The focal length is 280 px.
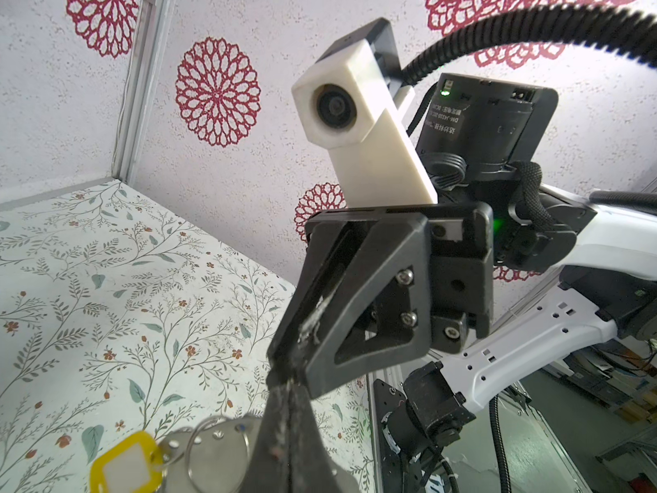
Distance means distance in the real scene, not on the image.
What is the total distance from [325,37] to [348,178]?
0.53m

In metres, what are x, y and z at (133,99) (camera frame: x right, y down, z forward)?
(-0.455, -0.322, 0.580)

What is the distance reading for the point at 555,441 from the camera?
82.0cm

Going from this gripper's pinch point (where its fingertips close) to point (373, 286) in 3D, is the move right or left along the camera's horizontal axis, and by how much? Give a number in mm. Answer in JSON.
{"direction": "right", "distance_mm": 33}

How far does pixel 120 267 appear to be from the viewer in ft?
1.42

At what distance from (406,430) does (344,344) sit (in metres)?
0.42

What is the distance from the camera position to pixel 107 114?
55.0 centimetres

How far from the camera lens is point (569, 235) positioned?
23.5 cm

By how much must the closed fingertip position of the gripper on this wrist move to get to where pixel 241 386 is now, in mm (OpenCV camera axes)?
(-118, 149, 310)

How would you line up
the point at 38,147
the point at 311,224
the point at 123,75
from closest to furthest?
1. the point at 311,224
2. the point at 38,147
3. the point at 123,75

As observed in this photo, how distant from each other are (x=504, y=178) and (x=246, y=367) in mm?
407

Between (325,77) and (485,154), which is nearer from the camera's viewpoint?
(325,77)

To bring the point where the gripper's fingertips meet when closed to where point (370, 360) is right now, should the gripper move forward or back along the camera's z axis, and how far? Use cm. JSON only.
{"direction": "forward", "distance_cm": 3.5}

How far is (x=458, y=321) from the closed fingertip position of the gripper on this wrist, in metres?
0.10

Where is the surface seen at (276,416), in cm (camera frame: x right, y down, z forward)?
(-1.5, 4.4, 7.6)

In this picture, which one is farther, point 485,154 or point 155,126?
point 155,126

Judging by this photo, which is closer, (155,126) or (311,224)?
(311,224)

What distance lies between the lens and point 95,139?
0.55 m

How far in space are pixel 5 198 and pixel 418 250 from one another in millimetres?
676

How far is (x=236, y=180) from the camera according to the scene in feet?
2.19

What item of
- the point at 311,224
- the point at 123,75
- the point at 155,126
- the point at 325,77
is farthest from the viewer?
the point at 155,126

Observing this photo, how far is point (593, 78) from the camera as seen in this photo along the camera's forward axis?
0.58 m

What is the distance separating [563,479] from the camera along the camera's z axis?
0.70 metres

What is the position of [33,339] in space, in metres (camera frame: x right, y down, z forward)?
(-0.358, 0.107, 0.285)

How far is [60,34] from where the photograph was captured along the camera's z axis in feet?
1.28

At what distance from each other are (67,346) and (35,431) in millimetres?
95
